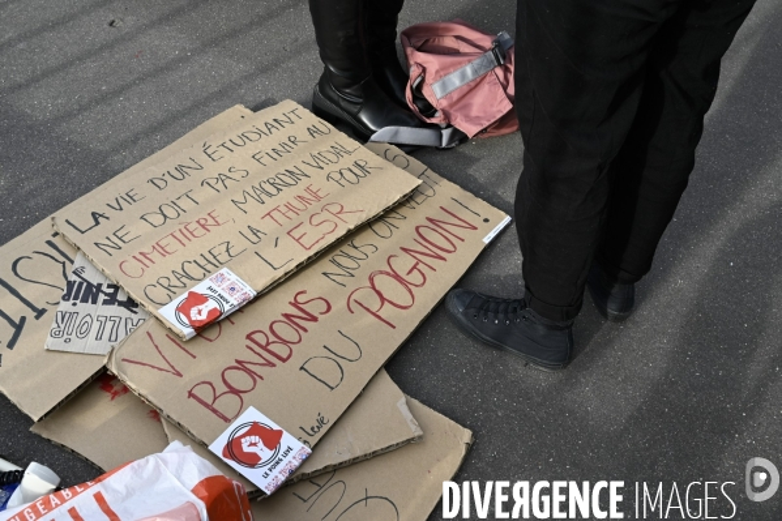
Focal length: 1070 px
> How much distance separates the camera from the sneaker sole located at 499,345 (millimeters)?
about 2043 millimeters
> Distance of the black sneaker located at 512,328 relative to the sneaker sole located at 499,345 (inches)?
about 1.7 inches
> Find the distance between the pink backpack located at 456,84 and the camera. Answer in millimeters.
about 2427 millimeters
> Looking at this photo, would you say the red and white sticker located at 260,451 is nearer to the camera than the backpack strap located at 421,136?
yes
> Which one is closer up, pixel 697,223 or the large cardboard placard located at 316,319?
the large cardboard placard located at 316,319
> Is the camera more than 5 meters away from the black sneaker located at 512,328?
no
